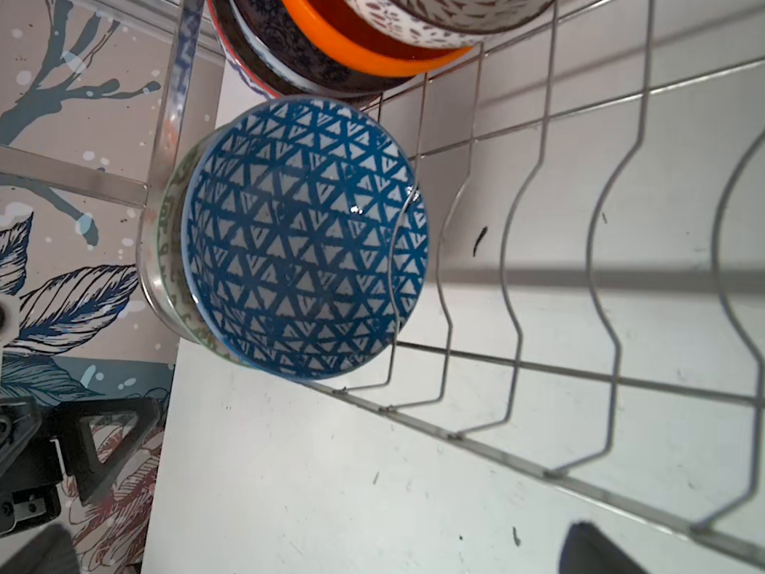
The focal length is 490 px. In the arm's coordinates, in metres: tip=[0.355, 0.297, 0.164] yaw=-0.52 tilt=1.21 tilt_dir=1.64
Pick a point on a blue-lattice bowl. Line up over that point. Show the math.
Blue-lattice bowl: pixel (304, 203)
Spot straight below the gripper: (669, 527)
Error right in the picture ~ -0.096 m
Error up in the picture ~ 0.141 m
Picture right, in the arm's axes = (cos(yaw), sin(yaw)) = (cos(-0.52), sin(-0.52)) = (0.868, -0.497)
Picture up, in the arm's axes = (-sin(yaw), cos(yaw)) = (0.497, 0.868)
Move = error right * picture right + error up * picture up = -0.096 * (0.868, -0.497) + 0.141 * (0.497, 0.868) = (-0.013, 0.170) m
Goal = tip + move = (0.355, 0.297) + (-0.013, 0.170) = (0.342, 0.467) m
Length of the move = sqrt((-0.013)**2 + 0.170**2) = 0.170 m
Lined up before moving (within 0.02 m)? 0.170 >= 0.02, so no
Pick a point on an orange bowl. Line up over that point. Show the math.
Orange bowl: pixel (344, 36)
Spot straight below the gripper: (669, 527)
Error right in the picture ~ -0.019 m
Error up in the picture ~ 0.163 m
Picture right, in the arm's axes = (cos(yaw), sin(yaw)) = (cos(-0.52), sin(-0.52)) = (0.868, -0.497)
Picture up, in the arm's axes = (-sin(yaw), cos(yaw)) = (0.497, 0.868)
Move = error right * picture right + error up * picture up = -0.019 * (0.868, -0.497) + 0.163 * (0.497, 0.868) = (0.065, 0.151) m
Goal = tip + move = (0.355, 0.297) + (0.065, 0.151) = (0.420, 0.448) m
Length of the move = sqrt(0.065**2 + 0.151**2) = 0.164 m
Lined up before moving (within 0.02 m)? 0.164 >= 0.02, so no
